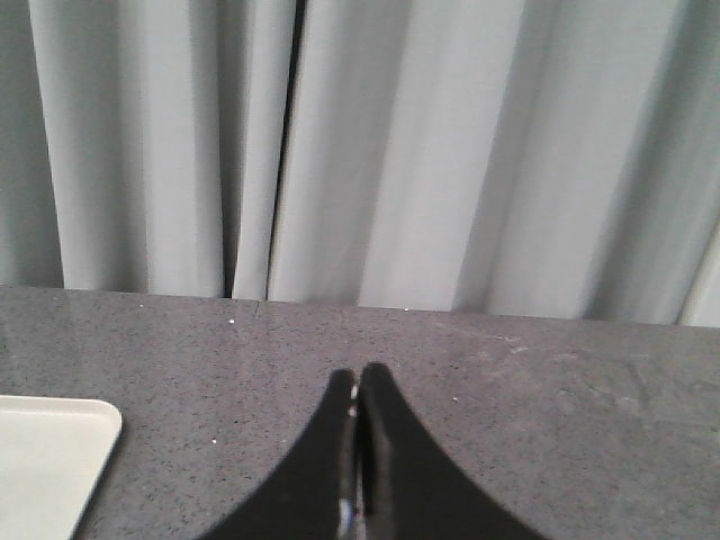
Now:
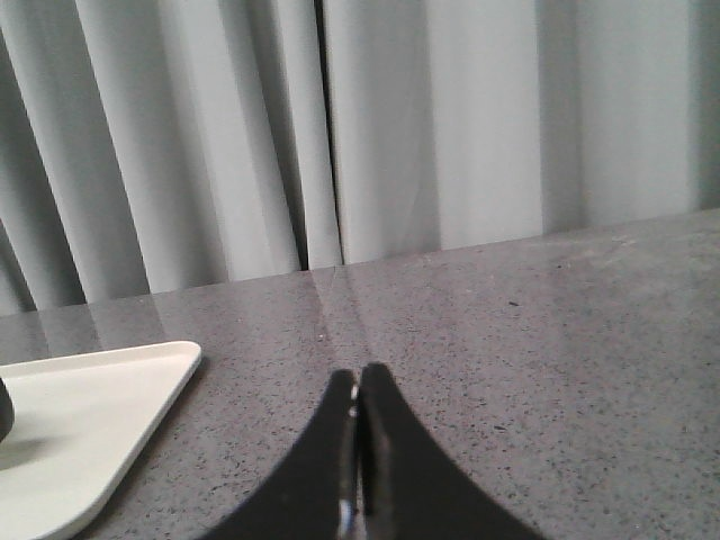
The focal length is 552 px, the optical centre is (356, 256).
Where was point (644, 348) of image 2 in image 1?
hidden
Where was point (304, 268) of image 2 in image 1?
[227, 296]
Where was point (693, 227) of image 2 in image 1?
[570, 344]
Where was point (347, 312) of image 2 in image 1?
[264, 382]
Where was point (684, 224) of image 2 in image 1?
[565, 336]
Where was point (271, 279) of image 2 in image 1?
[194, 303]
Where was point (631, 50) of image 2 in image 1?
[567, 176]
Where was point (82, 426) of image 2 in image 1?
[2, 502]
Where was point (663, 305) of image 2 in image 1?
[526, 452]
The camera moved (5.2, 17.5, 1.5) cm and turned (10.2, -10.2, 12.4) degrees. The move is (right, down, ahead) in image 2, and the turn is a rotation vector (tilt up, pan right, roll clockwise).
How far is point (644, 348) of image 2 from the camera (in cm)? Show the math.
In image 1: hidden, so can't triangulate
Depth by eye ~ 35.6 cm
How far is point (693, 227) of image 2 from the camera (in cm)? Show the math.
In image 1: (570, 344)
Lens distortion: small
With the camera's turn undone = (570, 344) rotated by (-10.2, 10.2, -12.4) degrees = (732, 395)
Disparity in y = 395 - 227 = 168 px
Pixels from centre = 395 - 256 = 139 px
Depth = (focal length * move down - pixels from centre * move ahead) / disparity = (552 * 17.5 - 139 * 1.5) / 168 = (9660 - 208.5) / 168 = 9451.5 / 168 = 56.3 cm
